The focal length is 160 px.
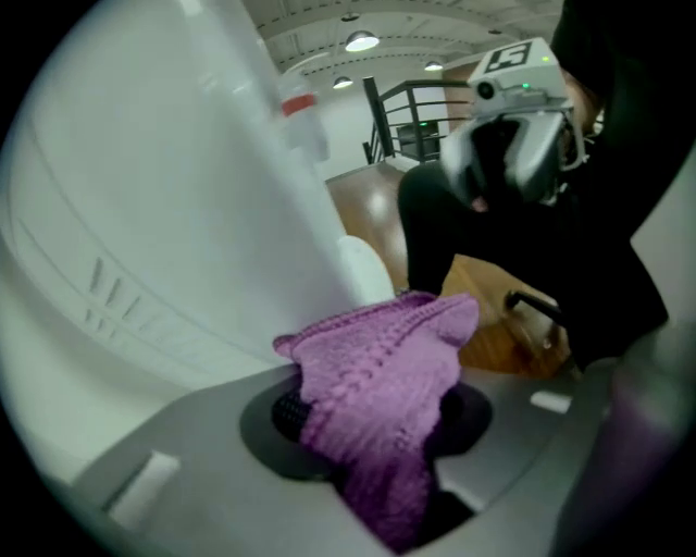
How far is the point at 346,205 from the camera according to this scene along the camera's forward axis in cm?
144.8

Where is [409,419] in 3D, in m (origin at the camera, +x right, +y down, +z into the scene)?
(0.023, 0.058, 0.053)

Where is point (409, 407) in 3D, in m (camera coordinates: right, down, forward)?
(0.024, 0.054, 0.056)

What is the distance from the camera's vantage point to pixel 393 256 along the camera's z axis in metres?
0.87

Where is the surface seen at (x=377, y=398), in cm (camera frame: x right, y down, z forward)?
(1.0, 4.8, 5.6)

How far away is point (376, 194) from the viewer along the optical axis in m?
1.45

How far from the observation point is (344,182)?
197.0 cm

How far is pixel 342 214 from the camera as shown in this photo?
133.1cm

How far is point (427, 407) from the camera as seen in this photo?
57 millimetres

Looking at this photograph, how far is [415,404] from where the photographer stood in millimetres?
57

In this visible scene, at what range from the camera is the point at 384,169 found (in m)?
1.97

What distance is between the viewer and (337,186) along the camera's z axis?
1.90 metres
